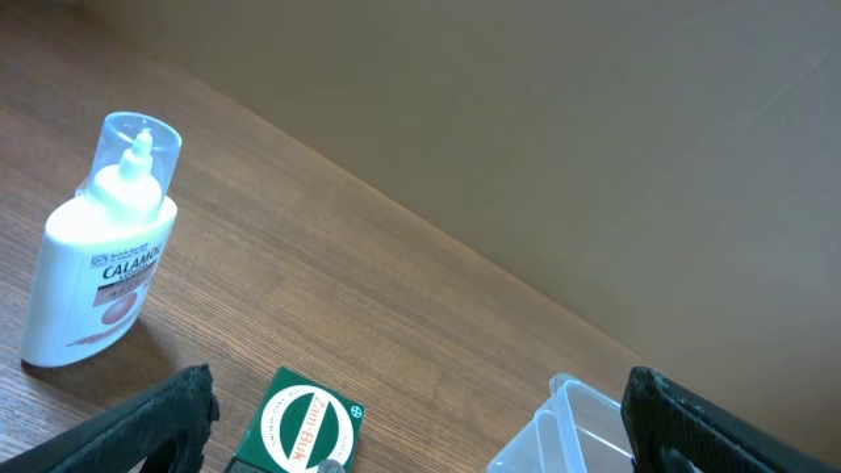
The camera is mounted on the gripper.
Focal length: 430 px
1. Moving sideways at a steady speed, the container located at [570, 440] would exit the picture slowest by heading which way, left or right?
left
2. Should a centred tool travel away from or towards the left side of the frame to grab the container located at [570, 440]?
away from
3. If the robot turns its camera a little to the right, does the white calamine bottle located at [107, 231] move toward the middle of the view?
no
